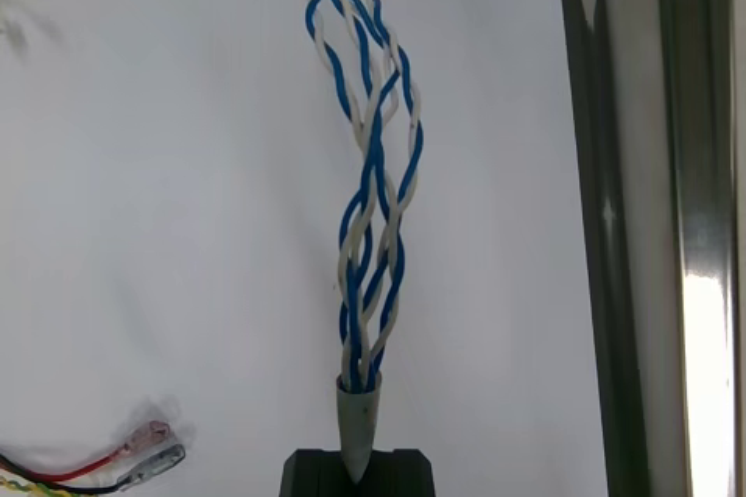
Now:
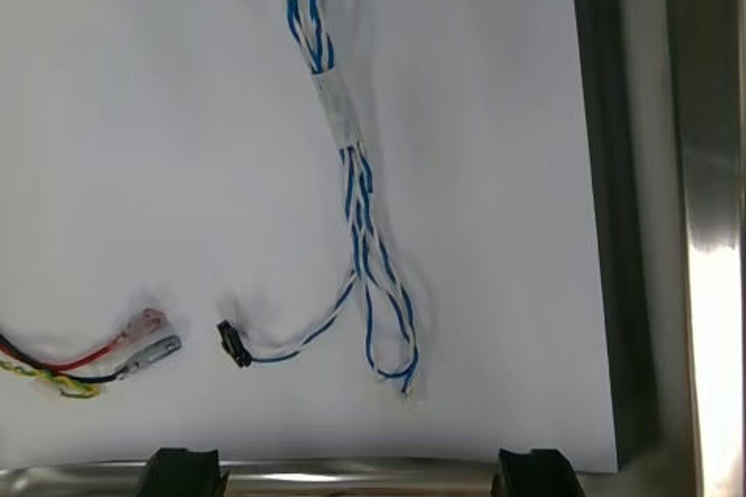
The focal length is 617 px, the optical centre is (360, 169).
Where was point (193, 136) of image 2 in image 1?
[204, 259]
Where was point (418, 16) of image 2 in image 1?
[427, 153]
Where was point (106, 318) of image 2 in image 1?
[108, 430]
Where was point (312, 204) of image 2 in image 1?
[322, 322]
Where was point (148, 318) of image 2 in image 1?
[153, 431]
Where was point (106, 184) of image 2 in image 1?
[112, 303]
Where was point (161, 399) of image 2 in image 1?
out of view
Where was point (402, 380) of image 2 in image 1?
hidden
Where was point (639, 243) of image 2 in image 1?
[633, 359]
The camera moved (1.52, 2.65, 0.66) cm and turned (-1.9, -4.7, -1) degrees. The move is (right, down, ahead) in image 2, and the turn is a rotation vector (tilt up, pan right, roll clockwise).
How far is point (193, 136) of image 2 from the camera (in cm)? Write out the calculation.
Same point in image 1: (204, 259)
Lens distortion: small
With the camera's turn undone = (204, 259) rotated by (1.9, 4.7, 1) degrees = (256, 235)
Parallax in y = 235 - 136 = 99 px
Pixels from centre = 235 - 169 = 66 px
Depth = (focal length · move down - pixels from centre · move ahead) / parallax = (617 · 2.65 - 66 · 0.66) / 99 = (1635.05 - 43.56) / 99 = 1591.49 / 99 = 16.1 cm
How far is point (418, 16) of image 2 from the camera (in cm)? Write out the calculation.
Same point in image 1: (427, 153)
Lens distortion: small
With the camera's turn undone = (427, 153) rotated by (1.9, 4.7, 1) degrees = (479, 134)
Parallax in y = 134 - 16 = 118 px
Pixels from centre = 134 - 169 = -35 px
Depth = (focal length · move down - pixels from centre · move ahead) / parallax = (617 · 2.65 - (-35) · 0.66) / 118 = (1635.05 - (-23.1)) / 118 = 1658.15 / 118 = 14.1 cm
